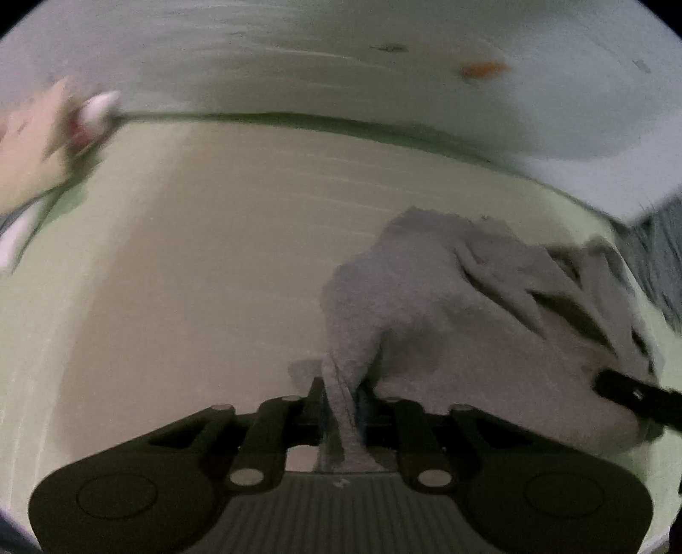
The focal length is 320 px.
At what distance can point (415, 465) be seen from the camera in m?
0.063

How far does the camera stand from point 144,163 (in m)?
0.337

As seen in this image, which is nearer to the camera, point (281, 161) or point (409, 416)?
point (409, 416)

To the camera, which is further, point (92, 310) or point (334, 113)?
point (334, 113)

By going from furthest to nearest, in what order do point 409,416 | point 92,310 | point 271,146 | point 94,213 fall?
point 271,146 > point 94,213 > point 92,310 > point 409,416

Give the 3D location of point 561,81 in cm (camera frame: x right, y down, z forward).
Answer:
(30.4, -32.8, 30.0)

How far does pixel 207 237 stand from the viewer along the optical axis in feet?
0.933

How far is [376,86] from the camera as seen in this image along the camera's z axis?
14.38 inches

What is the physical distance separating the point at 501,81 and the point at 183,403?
1.716 ft

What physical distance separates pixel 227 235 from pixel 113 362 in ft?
0.529

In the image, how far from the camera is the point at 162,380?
0.208 metres

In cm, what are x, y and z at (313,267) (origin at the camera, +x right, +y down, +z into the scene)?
(-3.5, -3.4, 28.3)

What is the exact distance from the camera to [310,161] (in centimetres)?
37.8

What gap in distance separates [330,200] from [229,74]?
0.854 feet

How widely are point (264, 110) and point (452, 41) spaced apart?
0.962 feet

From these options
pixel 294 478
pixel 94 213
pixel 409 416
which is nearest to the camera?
pixel 294 478

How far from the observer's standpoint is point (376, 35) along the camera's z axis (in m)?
0.284

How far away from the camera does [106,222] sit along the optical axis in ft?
0.902

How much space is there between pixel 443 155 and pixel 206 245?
1.236 ft

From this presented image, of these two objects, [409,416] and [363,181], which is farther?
[363,181]

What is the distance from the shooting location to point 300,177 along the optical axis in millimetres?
356

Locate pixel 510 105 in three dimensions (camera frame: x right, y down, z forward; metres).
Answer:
(0.237, -0.302, 0.366)

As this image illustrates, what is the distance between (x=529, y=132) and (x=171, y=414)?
1.985 feet
